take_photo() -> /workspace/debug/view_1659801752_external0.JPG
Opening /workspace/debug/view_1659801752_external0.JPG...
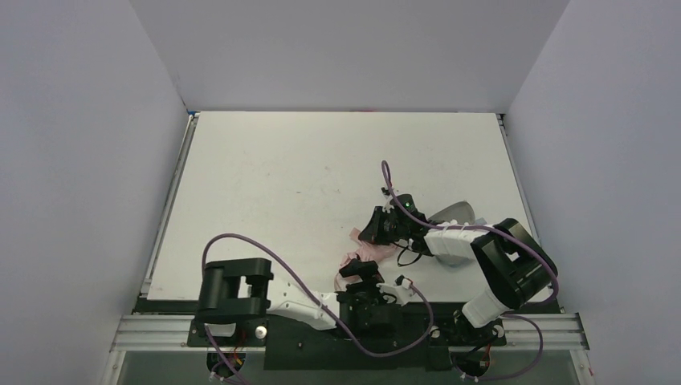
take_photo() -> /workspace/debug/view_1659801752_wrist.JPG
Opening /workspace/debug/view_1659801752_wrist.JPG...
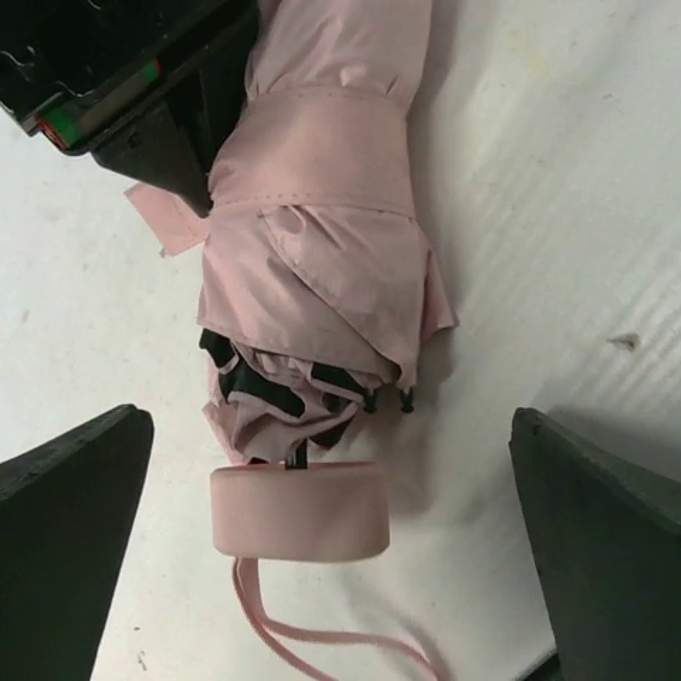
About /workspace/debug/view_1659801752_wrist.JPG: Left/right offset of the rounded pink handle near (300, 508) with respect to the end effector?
left by 0.007m
